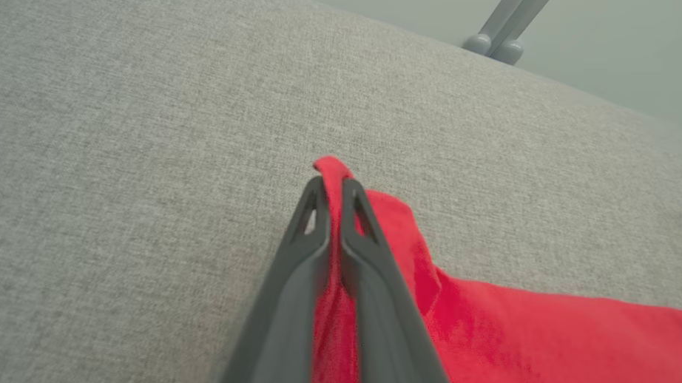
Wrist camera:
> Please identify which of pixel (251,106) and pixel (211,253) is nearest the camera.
pixel (211,253)
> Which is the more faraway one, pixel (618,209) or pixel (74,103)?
pixel (618,209)
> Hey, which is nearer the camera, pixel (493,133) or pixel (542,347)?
pixel (542,347)
